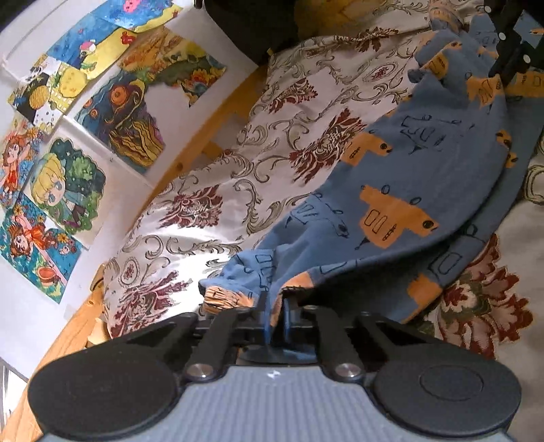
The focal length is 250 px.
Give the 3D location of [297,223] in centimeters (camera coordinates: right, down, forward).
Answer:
(2.1, -1.1, 24.0)

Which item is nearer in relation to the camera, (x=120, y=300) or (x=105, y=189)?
(x=120, y=300)

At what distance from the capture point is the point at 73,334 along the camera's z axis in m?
0.335

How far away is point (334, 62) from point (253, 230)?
48.0 centimetres

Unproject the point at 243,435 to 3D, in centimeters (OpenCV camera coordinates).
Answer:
(-0.6, 4.0, 3.8)

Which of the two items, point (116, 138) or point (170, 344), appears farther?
point (116, 138)

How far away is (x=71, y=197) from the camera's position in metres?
0.631

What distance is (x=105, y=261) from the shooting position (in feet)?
2.167

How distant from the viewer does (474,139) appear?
14.6 cm

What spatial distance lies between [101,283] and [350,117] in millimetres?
764

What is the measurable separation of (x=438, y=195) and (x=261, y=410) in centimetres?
17.6

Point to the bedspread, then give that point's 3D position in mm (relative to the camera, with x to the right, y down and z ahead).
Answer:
(204, 204), at (-149, -66, 517)

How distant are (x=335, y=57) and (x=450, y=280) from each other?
624 mm

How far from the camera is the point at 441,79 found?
0.193 meters

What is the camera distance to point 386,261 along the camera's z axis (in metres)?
0.141

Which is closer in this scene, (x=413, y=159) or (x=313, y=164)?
(x=413, y=159)

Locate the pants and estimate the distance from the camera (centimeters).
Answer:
(408, 190), 18.2 centimeters

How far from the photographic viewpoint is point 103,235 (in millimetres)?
690

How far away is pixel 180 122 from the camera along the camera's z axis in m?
0.772
